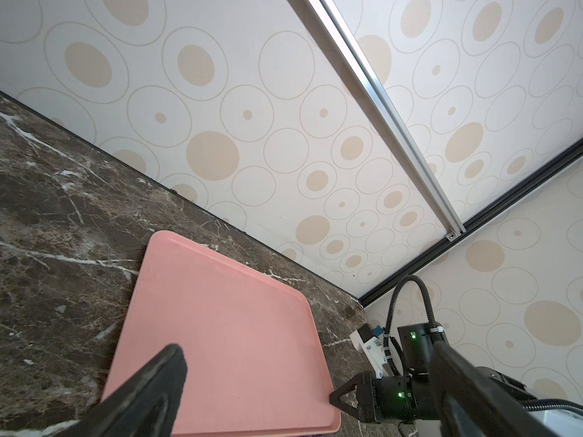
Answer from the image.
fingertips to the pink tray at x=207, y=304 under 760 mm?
Yes.

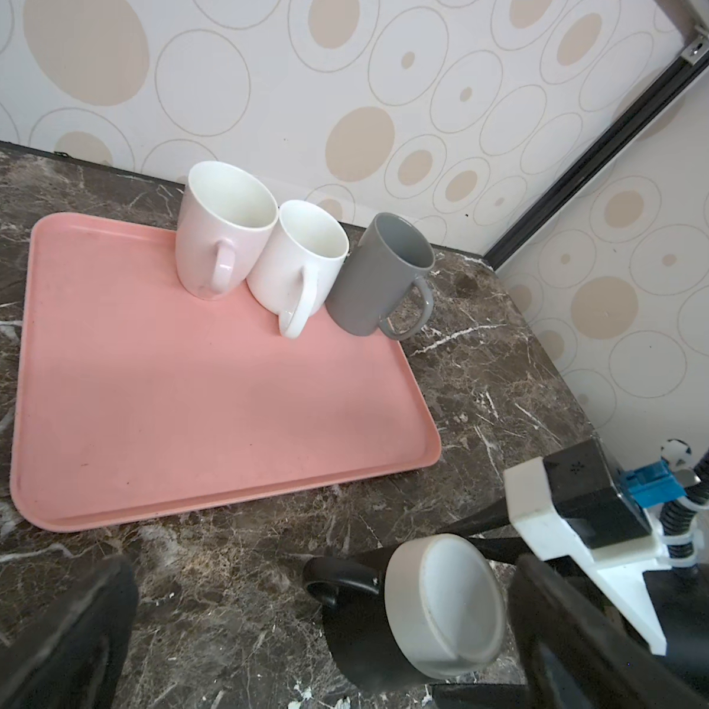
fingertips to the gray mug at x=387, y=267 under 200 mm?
No.

